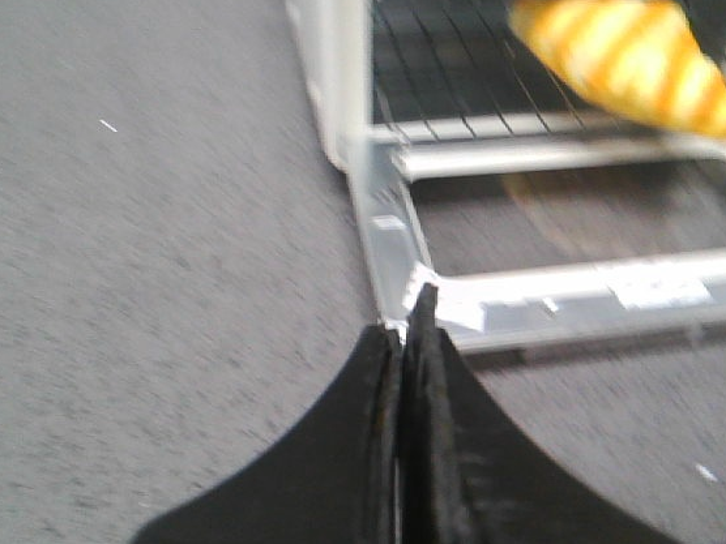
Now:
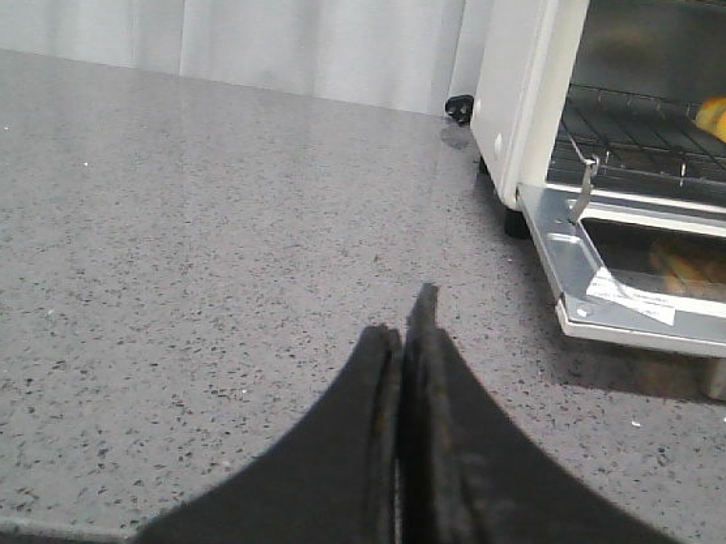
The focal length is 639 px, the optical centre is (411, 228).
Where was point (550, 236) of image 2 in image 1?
[374, 223]
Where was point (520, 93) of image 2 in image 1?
[322, 56]
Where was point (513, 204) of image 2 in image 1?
[339, 163]
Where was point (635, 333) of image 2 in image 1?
hidden
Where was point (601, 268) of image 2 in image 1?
[420, 261]
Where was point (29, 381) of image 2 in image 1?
out of view
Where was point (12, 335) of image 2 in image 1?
out of view
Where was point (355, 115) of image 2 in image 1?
[167, 7]
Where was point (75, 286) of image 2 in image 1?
out of view
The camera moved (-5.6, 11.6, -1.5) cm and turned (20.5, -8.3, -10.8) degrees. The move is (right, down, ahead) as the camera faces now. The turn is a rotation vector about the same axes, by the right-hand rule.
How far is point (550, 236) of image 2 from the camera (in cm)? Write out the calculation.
In image 1: (374, 223)
Lens distortion: small
With the camera's turn undone = (374, 223) rotated by (-20.5, 8.3, 10.8) degrees = (447, 462)
Shift in y = 462 - 236 = 226 px
Pixels from centre = 462 - 228 = 234 px
Depth = (focal length · move down - pixels from centre · move ahead) / shift = (639 · 11.6 - 234 · (-1.5)) / 226 = (7412.4 - (-351)) / 226 = 7763.4 / 226 = 34.4 cm
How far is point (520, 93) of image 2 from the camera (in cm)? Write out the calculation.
In image 1: (322, 56)
Lens distortion: small
With the camera's turn undone = (322, 56) rotated by (-20.5, 8.3, 10.8) degrees = (428, 284)
Shift in y = 284 - 93 = 191 px
Pixels from centre = 284 - 228 = 56 px
Depth = (focal length · move down - pixels from centre · move ahead) / shift = (639 · 11.6 - 56 · (-1.5)) / 191 = (7412.4 - (-84)) / 191 = 7496.4 / 191 = 39.2 cm
